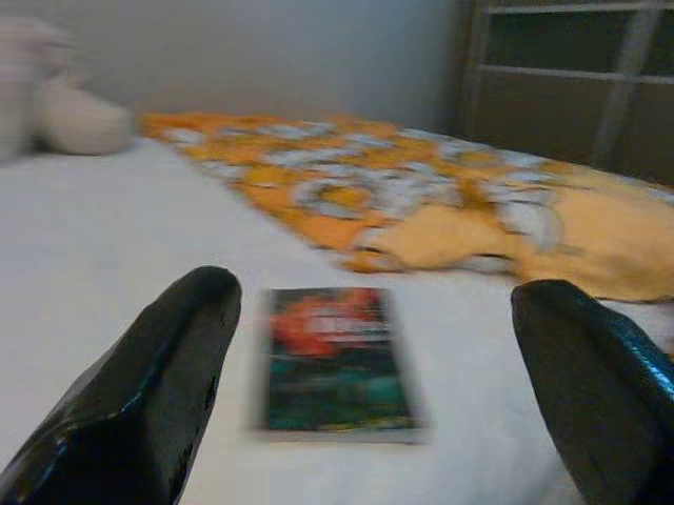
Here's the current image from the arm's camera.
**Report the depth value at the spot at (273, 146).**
Around 107.4 cm.

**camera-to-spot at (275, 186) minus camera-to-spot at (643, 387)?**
It's 76.3 cm farther away.

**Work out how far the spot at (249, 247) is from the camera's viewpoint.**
Looks like 61.3 cm.

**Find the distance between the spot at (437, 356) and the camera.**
Approximately 43.5 cm.

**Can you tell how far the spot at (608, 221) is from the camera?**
Maybe 58.7 cm.

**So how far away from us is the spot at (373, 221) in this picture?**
Maybe 68.4 cm.

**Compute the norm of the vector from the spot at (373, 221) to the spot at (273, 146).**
The distance is about 49.7 cm.

